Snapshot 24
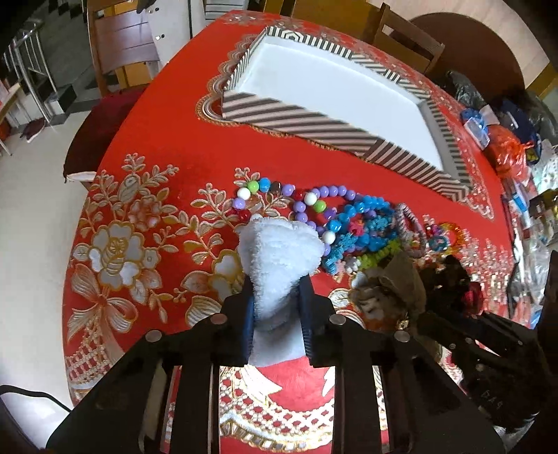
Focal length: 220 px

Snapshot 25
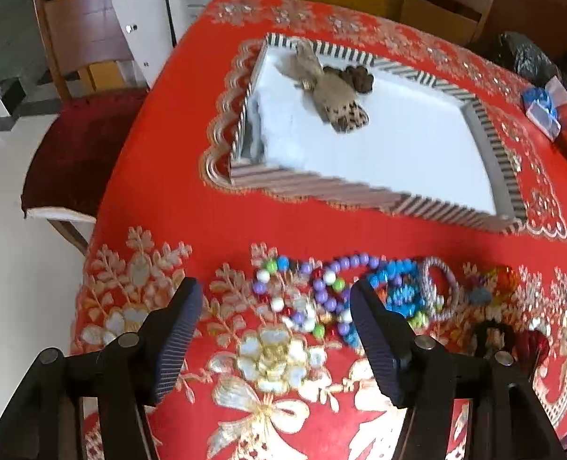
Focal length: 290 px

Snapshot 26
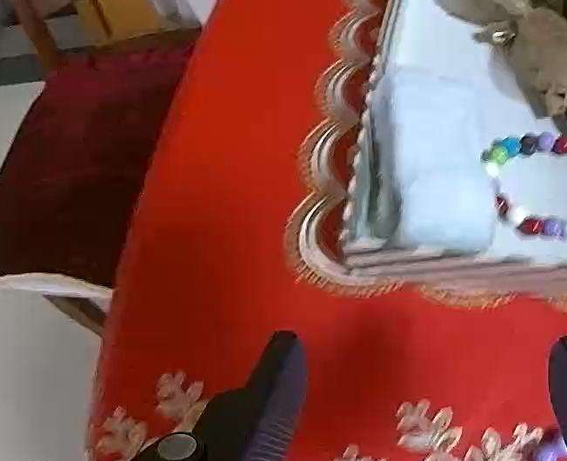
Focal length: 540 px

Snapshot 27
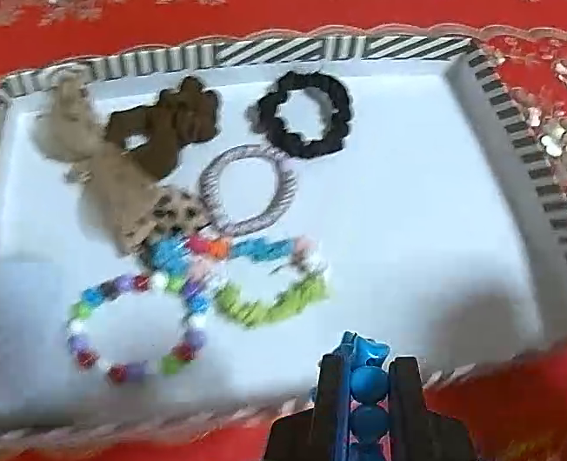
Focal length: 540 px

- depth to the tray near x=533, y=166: 302 mm.
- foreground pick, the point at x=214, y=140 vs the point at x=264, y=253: The point at x=264, y=253.
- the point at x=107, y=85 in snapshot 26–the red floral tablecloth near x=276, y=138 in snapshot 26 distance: 638 mm.
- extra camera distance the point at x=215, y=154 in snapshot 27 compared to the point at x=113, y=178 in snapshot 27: 50 mm.
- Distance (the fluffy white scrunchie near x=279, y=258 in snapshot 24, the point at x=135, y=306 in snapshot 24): 106 mm.
